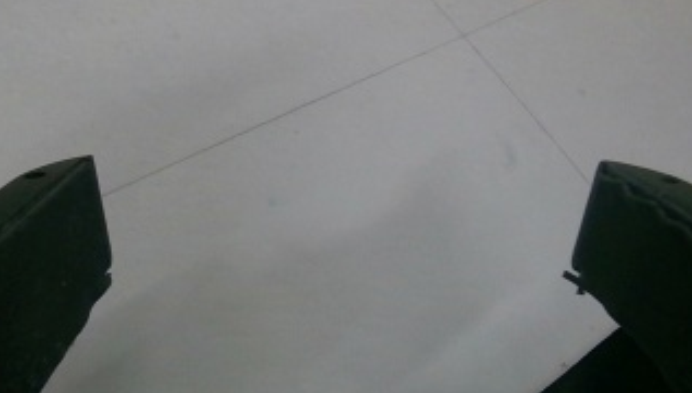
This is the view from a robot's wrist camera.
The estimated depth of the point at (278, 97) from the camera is 15.4 cm.
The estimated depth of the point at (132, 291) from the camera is 11.8 cm.
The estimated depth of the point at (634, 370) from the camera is 13.7 cm.
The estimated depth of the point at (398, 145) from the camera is 15.5 cm.
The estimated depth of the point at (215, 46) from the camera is 15.7 cm.
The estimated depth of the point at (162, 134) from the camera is 13.9 cm.
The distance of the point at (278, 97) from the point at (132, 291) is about 7.5 cm.
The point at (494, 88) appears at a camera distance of 17.4 cm.
